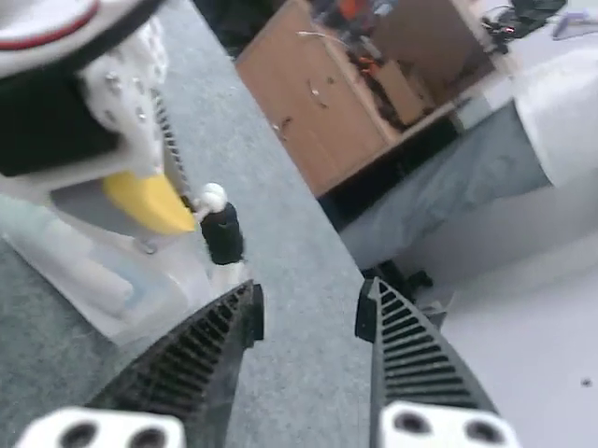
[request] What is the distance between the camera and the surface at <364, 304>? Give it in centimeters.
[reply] 11.7 centimeters
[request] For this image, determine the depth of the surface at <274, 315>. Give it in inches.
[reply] 18.3 inches
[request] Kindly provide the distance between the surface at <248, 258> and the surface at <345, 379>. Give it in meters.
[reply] 0.182 meters
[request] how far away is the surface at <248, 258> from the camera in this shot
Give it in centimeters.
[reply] 47.4 centimeters
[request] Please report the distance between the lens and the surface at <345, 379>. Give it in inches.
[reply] 19.5 inches
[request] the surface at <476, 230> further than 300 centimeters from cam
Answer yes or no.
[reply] No
